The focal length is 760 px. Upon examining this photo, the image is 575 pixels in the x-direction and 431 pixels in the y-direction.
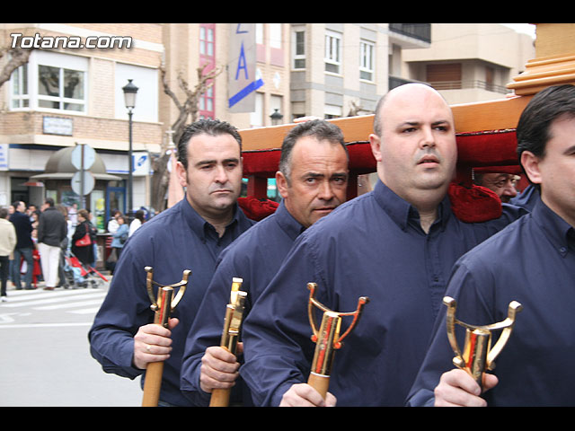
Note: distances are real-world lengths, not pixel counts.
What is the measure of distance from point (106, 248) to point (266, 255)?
15689mm

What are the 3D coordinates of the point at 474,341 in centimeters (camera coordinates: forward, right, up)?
(143, 35, -24)

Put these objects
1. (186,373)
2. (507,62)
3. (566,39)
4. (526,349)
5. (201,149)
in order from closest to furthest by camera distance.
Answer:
(526,349) < (566,39) < (186,373) < (201,149) < (507,62)

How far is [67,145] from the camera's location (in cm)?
2064

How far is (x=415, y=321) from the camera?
2.02 meters

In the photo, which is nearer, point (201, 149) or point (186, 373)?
point (186, 373)

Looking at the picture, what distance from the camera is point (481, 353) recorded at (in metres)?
1.45

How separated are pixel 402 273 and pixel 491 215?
1.22 feet

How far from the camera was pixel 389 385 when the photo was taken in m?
2.03

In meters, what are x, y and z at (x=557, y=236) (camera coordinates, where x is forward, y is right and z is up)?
(1.75, 0.62, -0.05)

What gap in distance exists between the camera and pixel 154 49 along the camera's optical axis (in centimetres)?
2322

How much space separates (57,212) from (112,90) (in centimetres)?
941

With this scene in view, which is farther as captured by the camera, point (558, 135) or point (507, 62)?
point (507, 62)

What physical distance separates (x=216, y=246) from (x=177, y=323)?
1.68ft

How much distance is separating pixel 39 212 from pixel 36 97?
18.7ft

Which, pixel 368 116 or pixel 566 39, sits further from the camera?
pixel 368 116

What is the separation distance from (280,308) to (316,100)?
26955 mm

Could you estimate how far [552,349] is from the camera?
5.33 feet

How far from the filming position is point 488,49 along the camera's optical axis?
34.6 metres

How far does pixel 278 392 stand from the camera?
204cm

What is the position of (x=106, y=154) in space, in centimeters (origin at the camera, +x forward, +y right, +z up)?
(2192, -521, 174)

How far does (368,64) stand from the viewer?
103ft

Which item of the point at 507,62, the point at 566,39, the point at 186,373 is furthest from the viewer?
the point at 507,62
